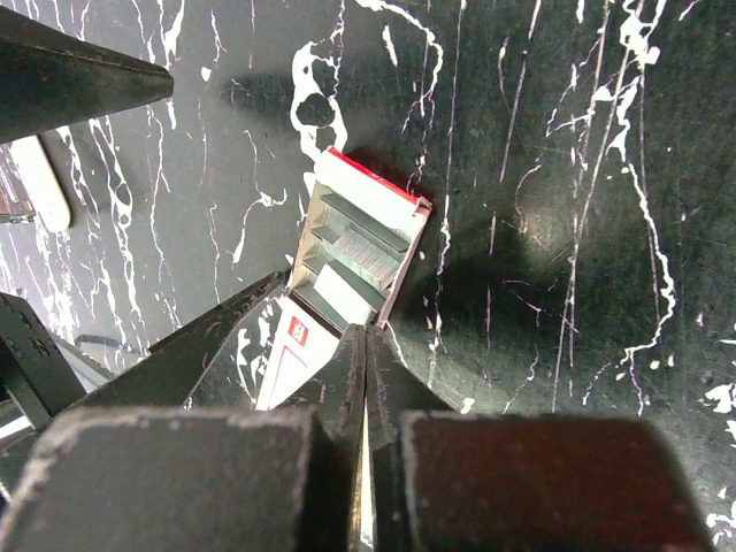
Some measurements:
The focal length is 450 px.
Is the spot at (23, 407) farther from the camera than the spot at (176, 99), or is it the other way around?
The spot at (176, 99)
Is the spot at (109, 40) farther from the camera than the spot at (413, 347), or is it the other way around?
The spot at (109, 40)
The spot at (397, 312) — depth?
15.5 centimetres
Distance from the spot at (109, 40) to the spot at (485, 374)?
23.4 centimetres
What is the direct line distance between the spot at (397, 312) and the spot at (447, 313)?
2.0 centimetres
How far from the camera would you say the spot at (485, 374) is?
14.0 centimetres
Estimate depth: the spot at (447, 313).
14.3 centimetres
